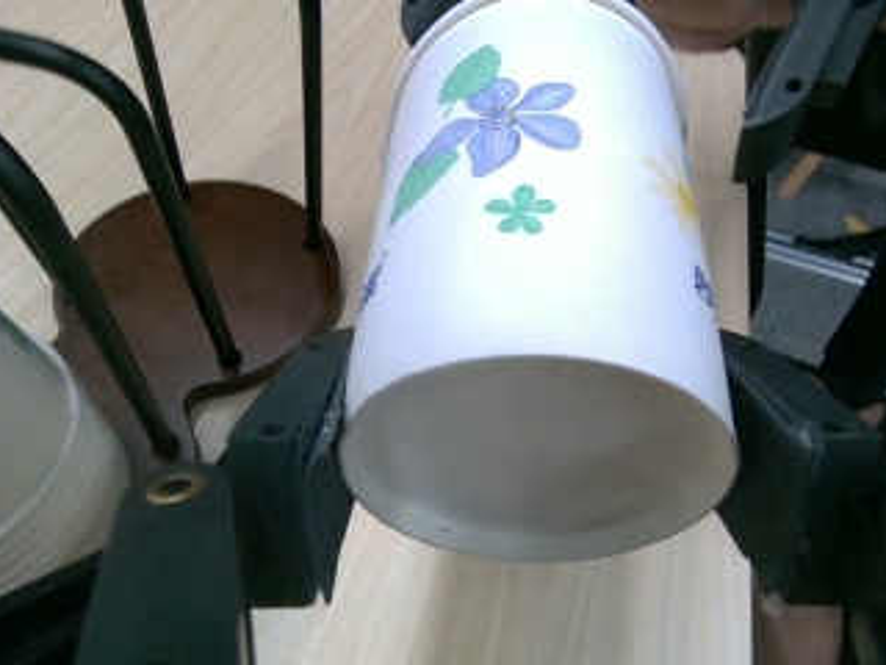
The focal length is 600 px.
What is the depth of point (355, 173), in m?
0.304
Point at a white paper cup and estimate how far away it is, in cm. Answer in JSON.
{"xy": [538, 447], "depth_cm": 6.9}
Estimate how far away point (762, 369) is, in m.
0.075
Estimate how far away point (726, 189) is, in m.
0.342
